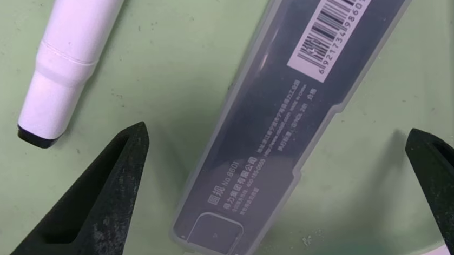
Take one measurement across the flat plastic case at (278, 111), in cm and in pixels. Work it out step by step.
Real size ≈ 3.5 cm
Edges: (232, 83), (320, 137)
Size in pixels = √((320 − 232)² + (137 − 83)²) = 103 px
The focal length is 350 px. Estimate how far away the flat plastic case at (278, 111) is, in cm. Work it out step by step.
Depth = focal length × real size ÷ size in pixels = 350 × 3.5 ÷ 103 = 11.9 cm
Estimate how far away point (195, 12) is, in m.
0.12
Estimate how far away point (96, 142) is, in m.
0.14
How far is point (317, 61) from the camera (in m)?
0.11
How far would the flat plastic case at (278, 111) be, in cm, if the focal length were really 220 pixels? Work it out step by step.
Depth = focal length × real size ÷ size in pixels = 220 × 3.5 ÷ 103 = 7.5 cm
